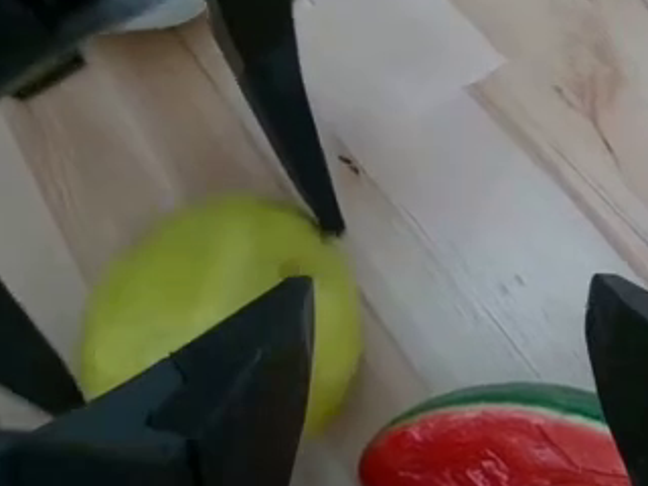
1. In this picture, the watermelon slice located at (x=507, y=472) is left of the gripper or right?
right
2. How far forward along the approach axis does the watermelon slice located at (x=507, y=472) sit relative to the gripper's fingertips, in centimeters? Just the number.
3.8
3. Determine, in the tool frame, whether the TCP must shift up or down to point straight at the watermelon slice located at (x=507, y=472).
down
